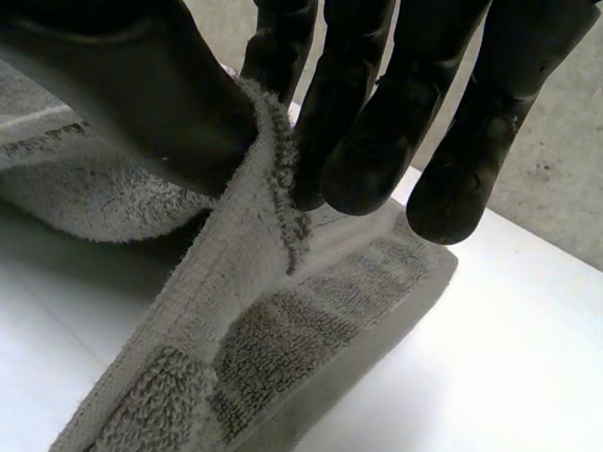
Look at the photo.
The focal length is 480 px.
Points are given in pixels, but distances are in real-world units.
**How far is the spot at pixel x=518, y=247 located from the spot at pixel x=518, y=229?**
Just about 6.1 cm.

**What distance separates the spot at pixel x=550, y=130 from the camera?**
The spot at pixel x=550, y=130 sits about 57.1 cm away.

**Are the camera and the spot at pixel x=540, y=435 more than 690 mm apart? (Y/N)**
N

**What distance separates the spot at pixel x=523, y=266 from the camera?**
About 50.1 cm from the camera.

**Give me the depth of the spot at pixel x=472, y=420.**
27.0 cm from the camera.

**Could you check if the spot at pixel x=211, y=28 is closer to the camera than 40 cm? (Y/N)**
N

